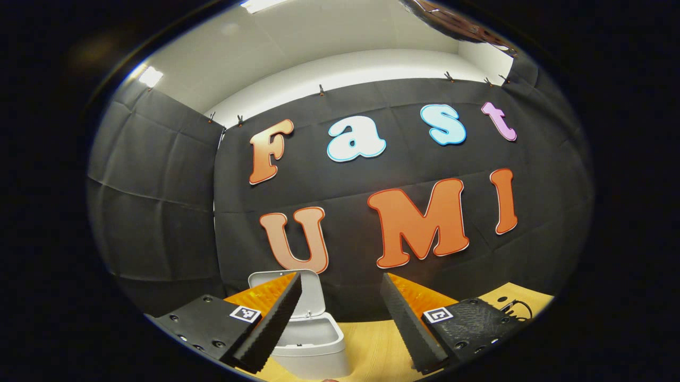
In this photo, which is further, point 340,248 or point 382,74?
point 382,74

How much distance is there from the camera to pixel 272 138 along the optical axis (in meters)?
0.838

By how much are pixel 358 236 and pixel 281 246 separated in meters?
0.342

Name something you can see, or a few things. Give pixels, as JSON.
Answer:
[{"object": "cable", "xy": [529, 309]}, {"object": "bin", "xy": [312, 345]}]

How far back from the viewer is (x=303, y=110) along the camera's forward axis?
0.825m

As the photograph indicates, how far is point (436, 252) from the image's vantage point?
51.5 cm

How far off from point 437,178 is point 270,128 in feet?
2.919

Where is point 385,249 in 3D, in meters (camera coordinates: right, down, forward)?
(0.169, 0.228, 0.569)

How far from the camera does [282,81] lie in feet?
3.559

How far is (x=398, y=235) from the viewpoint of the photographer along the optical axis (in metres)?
0.563

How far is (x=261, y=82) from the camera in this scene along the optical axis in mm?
1202

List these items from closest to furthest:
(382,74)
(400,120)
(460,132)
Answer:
1. (460,132)
2. (400,120)
3. (382,74)

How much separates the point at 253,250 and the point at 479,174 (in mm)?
1041

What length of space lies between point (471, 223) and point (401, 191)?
302 mm

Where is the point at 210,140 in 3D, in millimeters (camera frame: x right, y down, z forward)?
(-837, -394, 822)

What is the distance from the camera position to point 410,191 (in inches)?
22.73

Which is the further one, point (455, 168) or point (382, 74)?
point (382, 74)

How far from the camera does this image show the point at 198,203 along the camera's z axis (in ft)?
2.184
